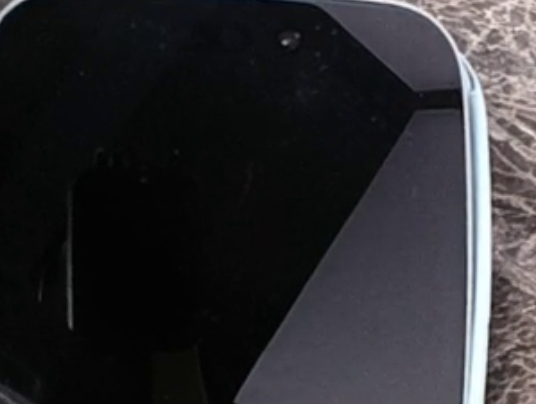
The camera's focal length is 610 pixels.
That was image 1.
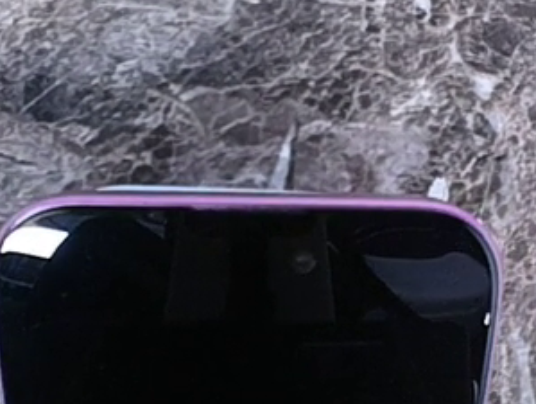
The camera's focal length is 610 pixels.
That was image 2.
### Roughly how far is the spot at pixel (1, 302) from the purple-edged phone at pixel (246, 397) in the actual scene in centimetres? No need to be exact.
4 cm

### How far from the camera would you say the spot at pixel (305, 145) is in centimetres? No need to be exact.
12 cm

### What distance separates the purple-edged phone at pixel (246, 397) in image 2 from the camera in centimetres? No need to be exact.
9 cm

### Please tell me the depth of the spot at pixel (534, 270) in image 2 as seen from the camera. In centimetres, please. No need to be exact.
12 cm

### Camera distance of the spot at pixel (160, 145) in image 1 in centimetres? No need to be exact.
8 cm

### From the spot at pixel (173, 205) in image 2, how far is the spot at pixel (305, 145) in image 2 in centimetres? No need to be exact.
4 cm

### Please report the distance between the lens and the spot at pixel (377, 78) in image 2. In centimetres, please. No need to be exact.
12 cm

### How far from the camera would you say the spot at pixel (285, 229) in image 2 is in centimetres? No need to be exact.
9 cm

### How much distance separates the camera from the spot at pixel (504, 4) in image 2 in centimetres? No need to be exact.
12 cm

